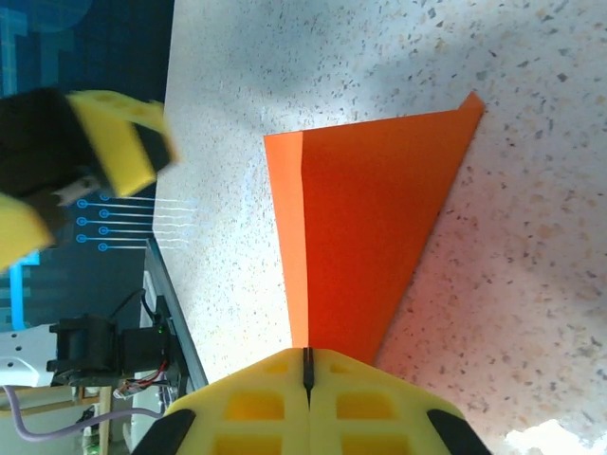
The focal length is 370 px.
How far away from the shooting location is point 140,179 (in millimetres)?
194

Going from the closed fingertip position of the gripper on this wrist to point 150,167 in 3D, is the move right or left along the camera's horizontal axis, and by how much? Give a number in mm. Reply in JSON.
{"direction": "left", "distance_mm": 79}

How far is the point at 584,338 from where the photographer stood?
0.101 m

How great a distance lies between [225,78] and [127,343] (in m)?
0.377

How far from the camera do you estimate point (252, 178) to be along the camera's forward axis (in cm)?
30.6

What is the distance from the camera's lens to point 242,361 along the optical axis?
0.316m

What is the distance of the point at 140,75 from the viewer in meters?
0.690

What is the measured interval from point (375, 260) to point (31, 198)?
17.7 cm

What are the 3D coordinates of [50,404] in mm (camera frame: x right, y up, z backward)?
(-1651, -1124, -2385)

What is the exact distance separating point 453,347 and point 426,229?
0.147 ft

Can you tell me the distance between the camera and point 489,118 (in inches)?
4.98

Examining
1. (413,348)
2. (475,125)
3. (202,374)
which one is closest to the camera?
(475,125)

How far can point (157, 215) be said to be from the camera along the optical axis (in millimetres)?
703

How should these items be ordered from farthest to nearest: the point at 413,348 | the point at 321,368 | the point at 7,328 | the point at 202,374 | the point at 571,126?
the point at 7,328 → the point at 202,374 → the point at 413,348 → the point at 571,126 → the point at 321,368

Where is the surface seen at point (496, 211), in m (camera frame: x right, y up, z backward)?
(0.064, 0.007, -0.124)

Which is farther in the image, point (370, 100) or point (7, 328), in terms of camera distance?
point (7, 328)

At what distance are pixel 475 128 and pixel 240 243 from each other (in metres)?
0.232

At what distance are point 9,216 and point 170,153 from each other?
7.3 centimetres

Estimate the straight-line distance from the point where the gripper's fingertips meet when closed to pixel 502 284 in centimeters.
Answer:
7.2

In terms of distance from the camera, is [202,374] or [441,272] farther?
[202,374]

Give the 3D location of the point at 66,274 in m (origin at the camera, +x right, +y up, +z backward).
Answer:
(-0.485, -0.088, -0.749)

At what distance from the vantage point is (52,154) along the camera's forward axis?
0.646 feet

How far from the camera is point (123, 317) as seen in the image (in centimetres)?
83.5

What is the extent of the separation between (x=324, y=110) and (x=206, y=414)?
0.611 ft

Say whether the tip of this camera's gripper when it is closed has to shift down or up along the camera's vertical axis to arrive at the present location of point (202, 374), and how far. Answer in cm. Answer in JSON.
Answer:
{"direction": "down", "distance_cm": 12.8}

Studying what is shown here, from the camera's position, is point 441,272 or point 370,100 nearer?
point 441,272

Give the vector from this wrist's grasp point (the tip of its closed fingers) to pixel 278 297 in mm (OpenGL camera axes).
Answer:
(-20, -11, -167)
